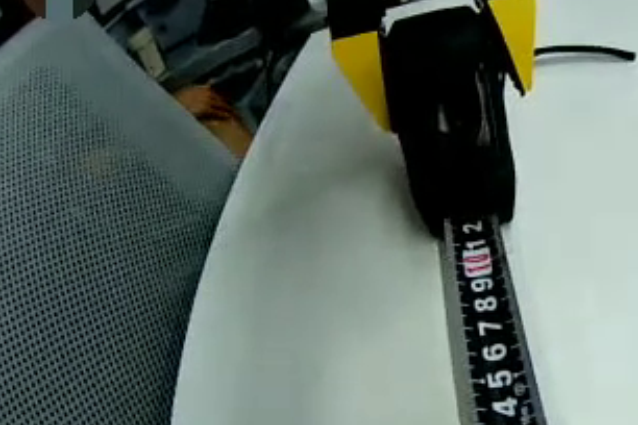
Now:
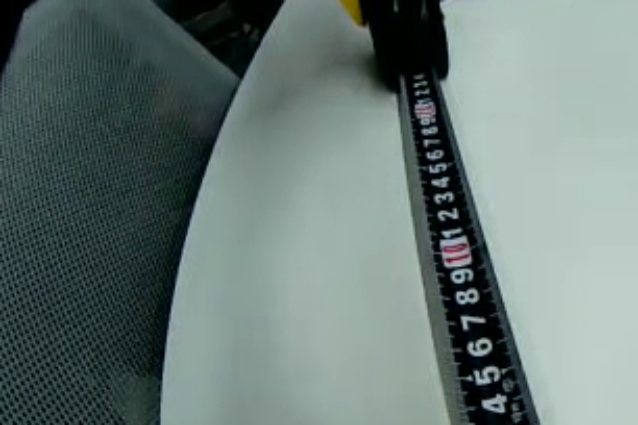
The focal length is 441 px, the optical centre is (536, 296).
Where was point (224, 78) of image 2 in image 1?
[222, 158]
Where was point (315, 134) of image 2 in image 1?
[329, 291]
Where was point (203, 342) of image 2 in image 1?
out of view
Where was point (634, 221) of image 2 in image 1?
out of view
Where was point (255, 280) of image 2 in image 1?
out of view
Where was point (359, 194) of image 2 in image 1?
out of view
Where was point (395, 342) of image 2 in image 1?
out of view
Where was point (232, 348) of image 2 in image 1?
out of view
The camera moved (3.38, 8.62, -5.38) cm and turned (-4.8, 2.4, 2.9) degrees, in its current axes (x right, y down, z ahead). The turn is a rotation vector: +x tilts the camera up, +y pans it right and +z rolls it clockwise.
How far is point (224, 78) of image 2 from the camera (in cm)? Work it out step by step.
Same point in image 1: (222, 158)
Lens distortion: too large to triangulate
Depth ≈ 28.0 cm
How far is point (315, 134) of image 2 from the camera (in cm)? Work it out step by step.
Same point in image 1: (329, 291)
Lens distortion: too large to triangulate
Depth ≈ 23.0 cm
